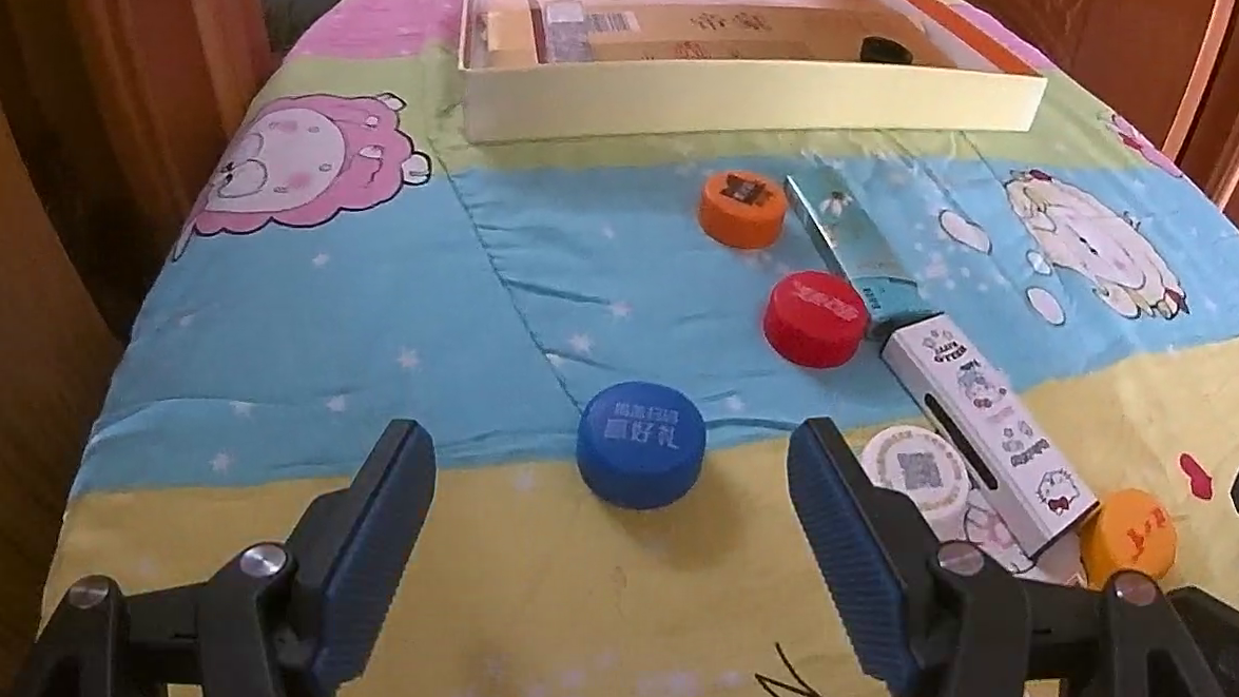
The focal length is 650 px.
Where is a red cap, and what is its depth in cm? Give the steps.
Location: (813, 317)
Edges: (771, 290), (858, 348)
Apparent size = sqrt((858 - 771)**2 + (348 - 290)**2) = 105 px
True size ~ 3.0 cm
Distance = focal length * true size / apparent size = 650 * 3.0 / 105 = 18.6 cm
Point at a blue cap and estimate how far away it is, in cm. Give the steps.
Location: (639, 444)
Edges: (576, 446), (705, 446)
Apparent size = 705 - 576 = 129 px
True size ~ 2.9 cm
Distance = focal length * true size / apparent size = 650 * 2.9 / 129 = 14.6 cm
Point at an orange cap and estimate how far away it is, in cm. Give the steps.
Location: (742, 207)
Edges: (698, 202), (784, 219)
Apparent size = sqrt((784 - 698)**2 + (219 - 202)**2) = 88 px
True size ~ 2.9 cm
Distance = focal length * true size / apparent size = 650 * 2.9 / 88 = 21.4 cm
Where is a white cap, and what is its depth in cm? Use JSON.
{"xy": [913, 473], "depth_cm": 13.5}
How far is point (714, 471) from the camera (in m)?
0.148
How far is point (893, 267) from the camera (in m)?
0.198
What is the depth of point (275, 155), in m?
0.241
